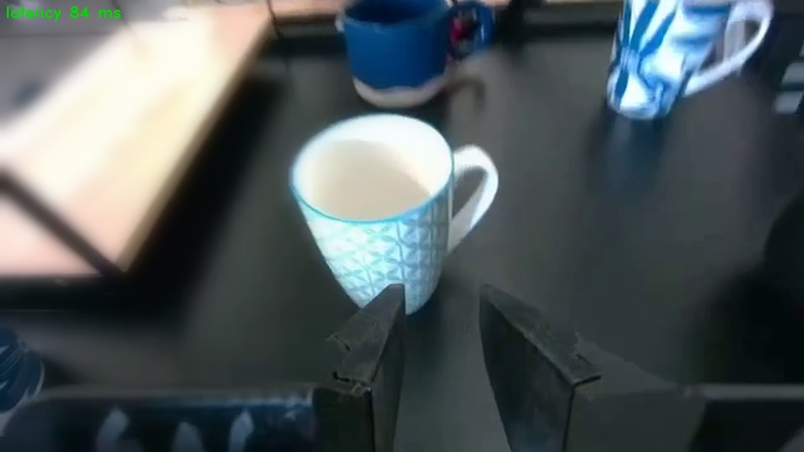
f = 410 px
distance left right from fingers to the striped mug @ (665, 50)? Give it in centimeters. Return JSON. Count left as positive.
{"left_cm": -20}

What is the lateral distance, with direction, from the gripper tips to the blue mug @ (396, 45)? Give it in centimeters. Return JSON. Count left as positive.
{"left_cm": 2}

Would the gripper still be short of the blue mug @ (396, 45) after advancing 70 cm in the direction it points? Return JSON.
{"value": false}

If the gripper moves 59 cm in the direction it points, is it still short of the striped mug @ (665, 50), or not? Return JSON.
{"value": false}

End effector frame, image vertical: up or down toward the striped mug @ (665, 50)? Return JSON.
{"value": "up"}

